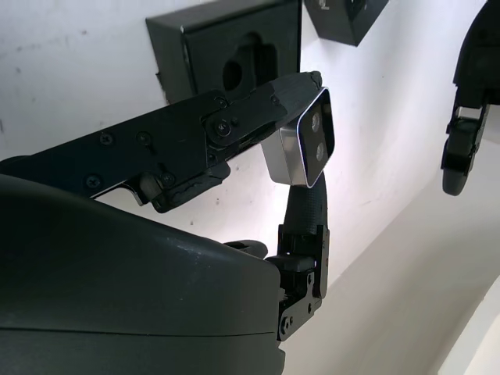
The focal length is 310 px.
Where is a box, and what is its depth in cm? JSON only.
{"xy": [227, 55], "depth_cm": 17.0}
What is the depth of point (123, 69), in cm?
17.4
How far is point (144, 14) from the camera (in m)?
0.166
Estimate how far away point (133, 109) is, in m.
0.191
